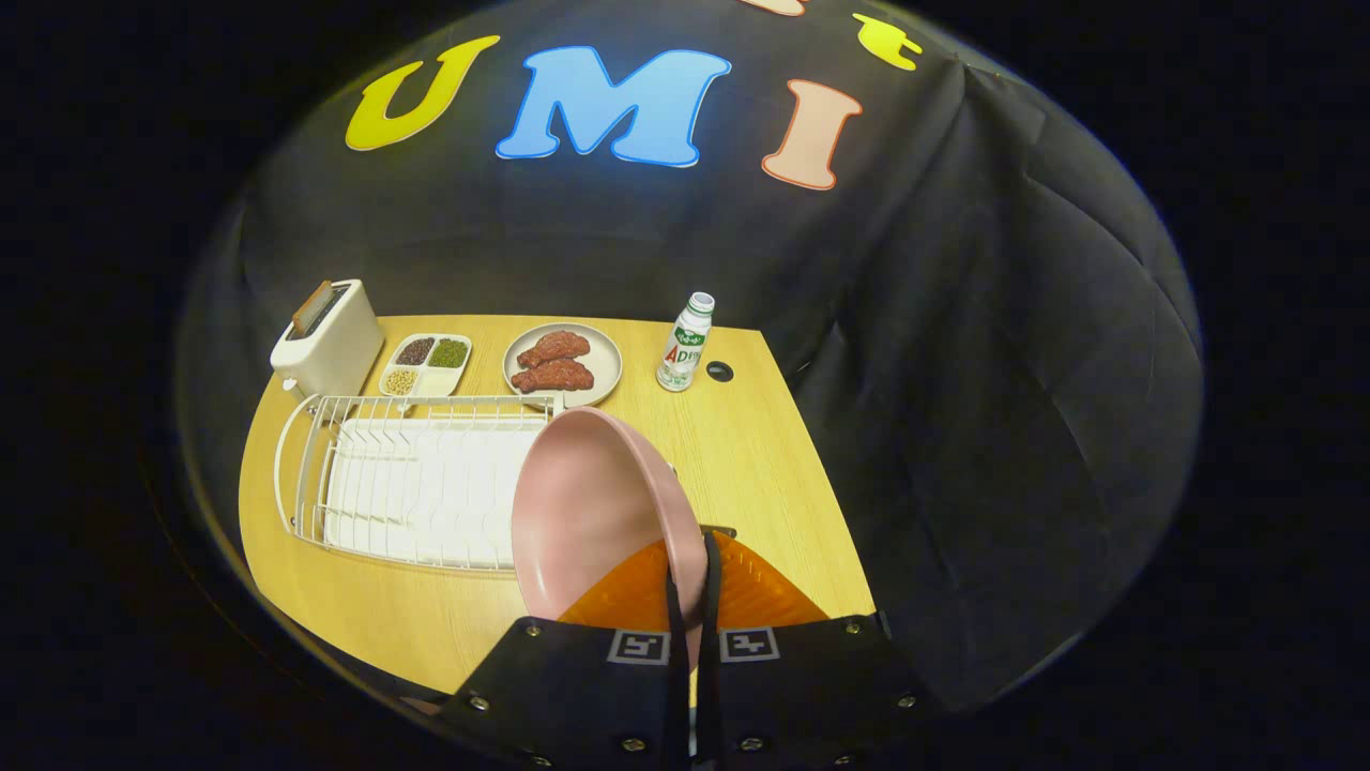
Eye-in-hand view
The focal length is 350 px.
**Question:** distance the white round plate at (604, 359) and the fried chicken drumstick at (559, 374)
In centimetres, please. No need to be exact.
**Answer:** Approximately 9 cm.

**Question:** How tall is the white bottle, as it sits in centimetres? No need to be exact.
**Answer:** Its top is 20 cm up.

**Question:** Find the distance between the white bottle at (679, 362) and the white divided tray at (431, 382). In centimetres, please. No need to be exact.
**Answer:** Estimated: 43 cm.

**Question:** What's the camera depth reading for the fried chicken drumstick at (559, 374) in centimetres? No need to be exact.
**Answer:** About 55 cm.

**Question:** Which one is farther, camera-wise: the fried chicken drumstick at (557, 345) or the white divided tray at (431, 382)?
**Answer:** The fried chicken drumstick is further away.

